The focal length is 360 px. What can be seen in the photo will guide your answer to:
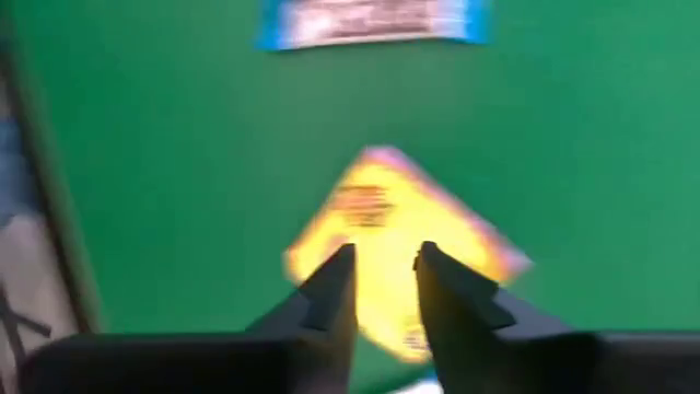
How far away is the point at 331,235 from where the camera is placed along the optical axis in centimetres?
17.7

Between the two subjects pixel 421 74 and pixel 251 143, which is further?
pixel 251 143

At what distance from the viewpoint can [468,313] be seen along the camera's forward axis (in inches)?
2.63

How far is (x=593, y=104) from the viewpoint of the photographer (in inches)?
5.69

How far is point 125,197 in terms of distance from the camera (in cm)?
20.1

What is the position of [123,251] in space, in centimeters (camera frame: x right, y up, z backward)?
(-13.7, -3.1, -20.7)

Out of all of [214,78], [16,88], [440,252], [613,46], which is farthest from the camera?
[16,88]

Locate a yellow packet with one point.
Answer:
(399,223)

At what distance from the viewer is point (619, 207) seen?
0.487 ft

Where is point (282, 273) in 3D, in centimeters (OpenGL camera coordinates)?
(-3.9, -4.0, -18.7)

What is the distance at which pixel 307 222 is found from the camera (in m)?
0.179

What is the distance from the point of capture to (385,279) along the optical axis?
17.5cm

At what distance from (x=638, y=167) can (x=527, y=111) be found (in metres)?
0.050

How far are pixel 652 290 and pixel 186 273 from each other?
229 mm

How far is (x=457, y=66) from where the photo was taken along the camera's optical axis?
0.153 meters

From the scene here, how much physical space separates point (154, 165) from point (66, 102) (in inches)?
2.58

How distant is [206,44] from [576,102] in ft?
0.568
